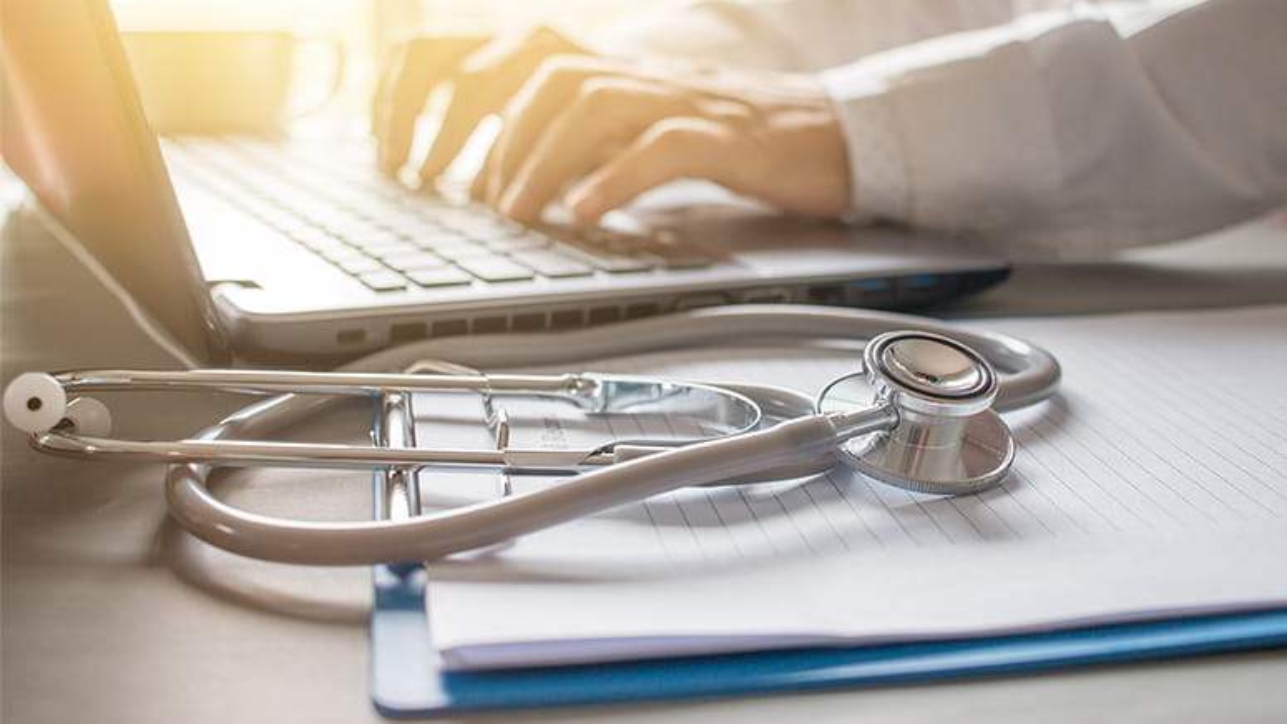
what is distance of the shirt cuff to the camera
Options: 20cm | 134cm | 71cm | 38cm
-> 71cm
What does the stethoscope chest piece measure across?
Options: 5cm | 1cm | 10cm | 2cm
-> 5cm
